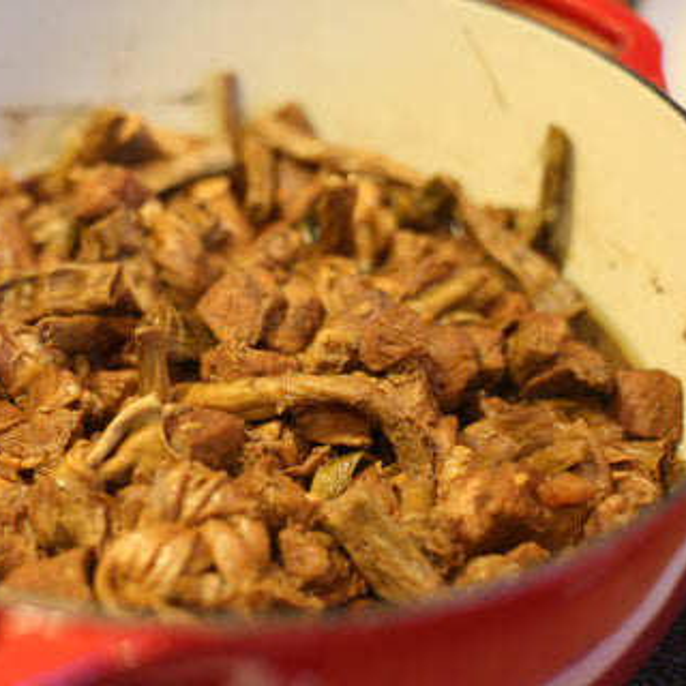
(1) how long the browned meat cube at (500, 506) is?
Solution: 3.3cm.
